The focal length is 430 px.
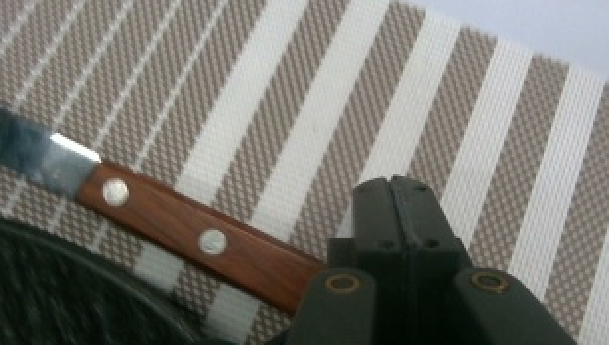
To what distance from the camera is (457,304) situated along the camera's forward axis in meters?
0.07

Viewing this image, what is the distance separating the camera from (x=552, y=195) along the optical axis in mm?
112

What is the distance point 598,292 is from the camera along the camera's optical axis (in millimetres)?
105

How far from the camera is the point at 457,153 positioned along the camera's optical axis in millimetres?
116

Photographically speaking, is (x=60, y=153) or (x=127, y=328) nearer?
(x=127, y=328)

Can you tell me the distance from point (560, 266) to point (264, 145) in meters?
0.09

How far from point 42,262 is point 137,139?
0.137 ft

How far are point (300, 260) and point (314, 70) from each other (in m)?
0.06

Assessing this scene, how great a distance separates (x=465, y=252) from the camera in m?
0.07

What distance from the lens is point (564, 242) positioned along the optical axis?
10.8 centimetres

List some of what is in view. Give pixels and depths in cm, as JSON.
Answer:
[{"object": "striped placemat", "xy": [546, 177], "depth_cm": 11.3}]

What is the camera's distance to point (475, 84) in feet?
0.40

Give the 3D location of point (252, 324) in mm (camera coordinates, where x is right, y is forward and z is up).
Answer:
(-13, 108, -38)

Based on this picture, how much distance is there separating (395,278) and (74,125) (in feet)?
0.33

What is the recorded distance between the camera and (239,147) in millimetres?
121

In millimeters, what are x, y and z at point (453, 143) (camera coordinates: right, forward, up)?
(42, 117, 8)

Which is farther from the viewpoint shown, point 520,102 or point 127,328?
point 520,102
